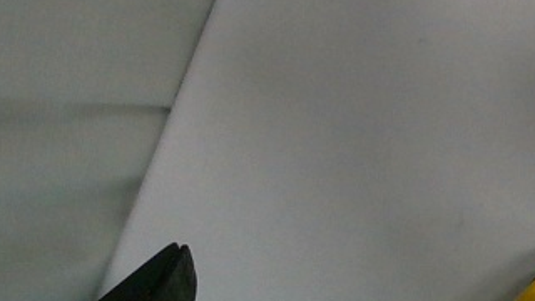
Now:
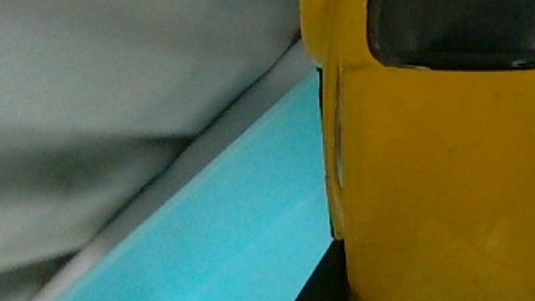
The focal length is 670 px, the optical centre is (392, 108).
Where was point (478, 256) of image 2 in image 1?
moved
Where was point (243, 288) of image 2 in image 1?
out of view
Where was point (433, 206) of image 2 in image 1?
moved
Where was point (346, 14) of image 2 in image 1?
moved
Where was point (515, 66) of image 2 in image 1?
moved
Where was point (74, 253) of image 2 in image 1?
out of view
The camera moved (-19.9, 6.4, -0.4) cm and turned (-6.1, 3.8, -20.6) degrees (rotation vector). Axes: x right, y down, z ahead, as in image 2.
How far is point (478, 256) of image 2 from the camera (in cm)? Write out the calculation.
Match in image 1: it moved, so can't triangulate
Estimated depth ≈ 8.3 cm
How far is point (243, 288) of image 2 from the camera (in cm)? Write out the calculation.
Match in image 1: out of view, so can't triangulate
Estimated depth ≈ 35.4 cm
